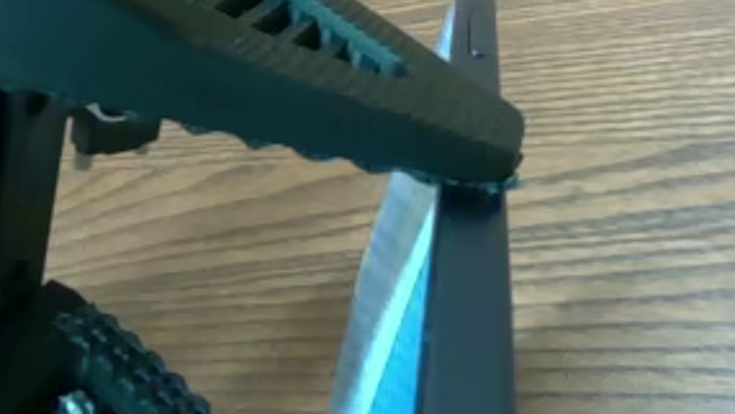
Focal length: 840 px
Along the camera's viewing axis, pixel (291, 81) is 8.1 cm out.
Pixel (337, 16) appears at a camera distance of 9.6 cm.
The distance between the lens and pixel (409, 86) is 9.0 cm.
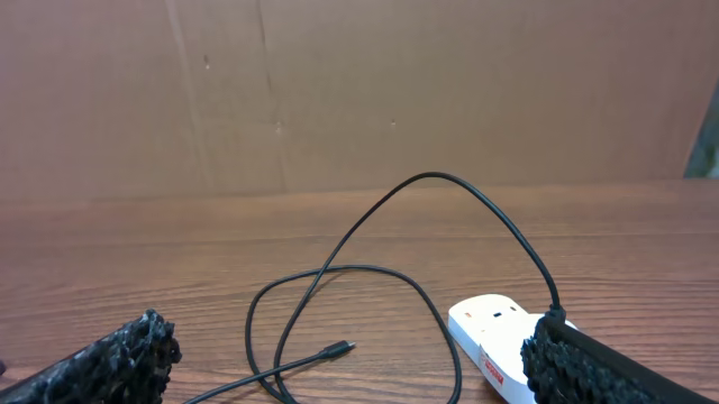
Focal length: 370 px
Along the camera's viewing axis, pixel (244, 161) is 63.9 cm out.
Pixel (319, 154) appears at a camera distance of 62.5 cm.
The distance between the lens and pixel (302, 310) is 37.4 cm.
